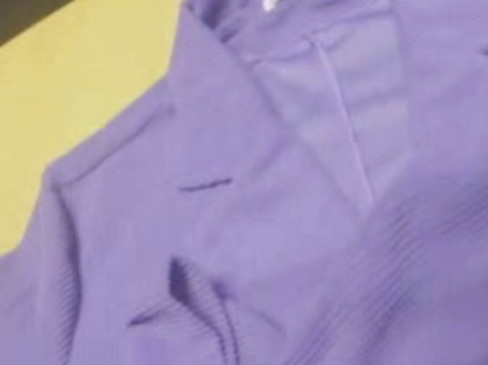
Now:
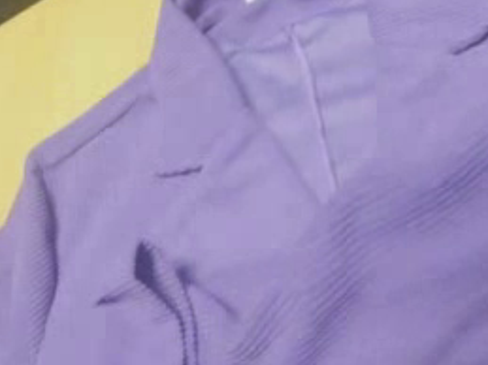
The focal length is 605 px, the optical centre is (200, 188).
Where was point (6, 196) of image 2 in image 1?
[21, 216]
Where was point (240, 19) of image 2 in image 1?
[260, 28]
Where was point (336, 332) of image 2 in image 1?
[390, 339]
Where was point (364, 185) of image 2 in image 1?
[411, 187]
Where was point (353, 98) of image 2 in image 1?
[383, 103]
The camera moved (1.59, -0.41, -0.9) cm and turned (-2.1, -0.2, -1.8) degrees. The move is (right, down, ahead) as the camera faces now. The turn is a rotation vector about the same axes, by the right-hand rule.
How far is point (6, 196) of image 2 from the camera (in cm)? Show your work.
Match in image 1: (21, 216)
Lens distortion: too large to triangulate
Depth: about 43.7 cm
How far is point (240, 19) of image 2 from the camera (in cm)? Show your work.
Match in image 1: (260, 28)
Lens distortion: too large to triangulate
Depth: about 35.6 cm
